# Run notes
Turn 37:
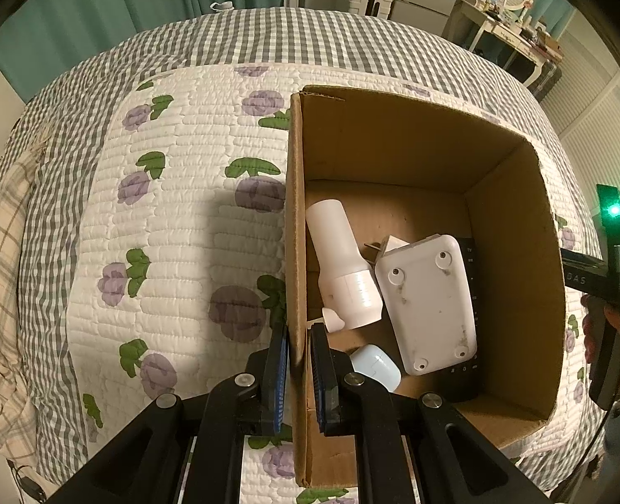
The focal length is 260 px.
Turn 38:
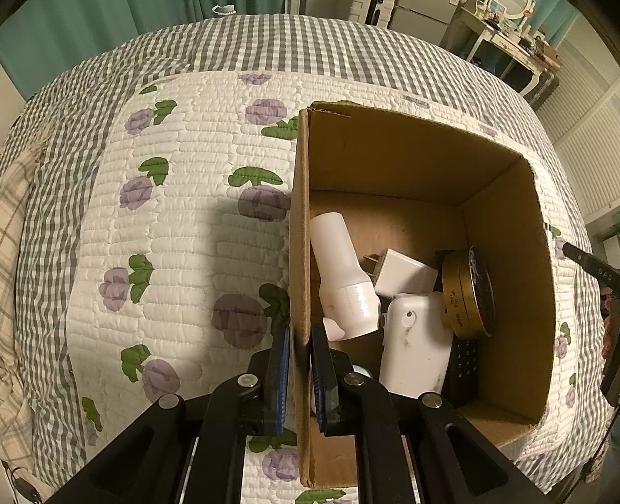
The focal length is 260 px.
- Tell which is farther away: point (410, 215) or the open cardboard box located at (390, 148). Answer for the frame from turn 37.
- point (410, 215)
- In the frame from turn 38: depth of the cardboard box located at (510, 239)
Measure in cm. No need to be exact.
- approximately 16 centimeters
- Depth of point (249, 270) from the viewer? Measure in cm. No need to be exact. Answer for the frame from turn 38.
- approximately 20 centimeters
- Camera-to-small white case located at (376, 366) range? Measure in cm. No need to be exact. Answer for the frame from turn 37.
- approximately 16 centimeters
